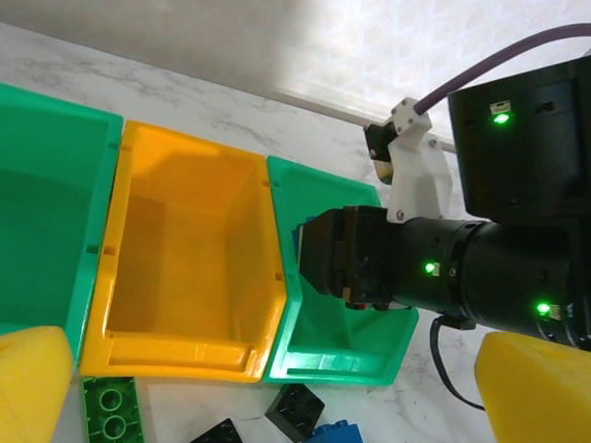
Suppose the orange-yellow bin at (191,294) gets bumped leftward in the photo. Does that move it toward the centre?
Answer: No
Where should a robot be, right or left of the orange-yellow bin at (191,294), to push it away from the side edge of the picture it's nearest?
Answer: Left
